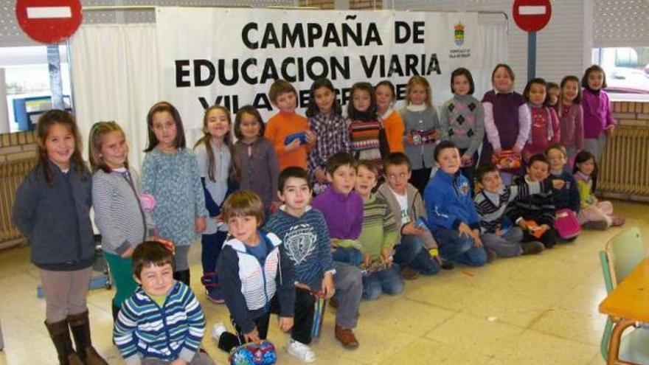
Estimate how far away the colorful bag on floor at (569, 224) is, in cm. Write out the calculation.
Edge pixels: (567, 208), (567, 240)
Physical size ≈ 26.3 cm
Apparent size = 240 - 208 = 32 px
Focal length ≈ 650 px
Distance from the camera = focal length × physical size / apparent size = 650 × 26.3 / 32 = 534.2 cm
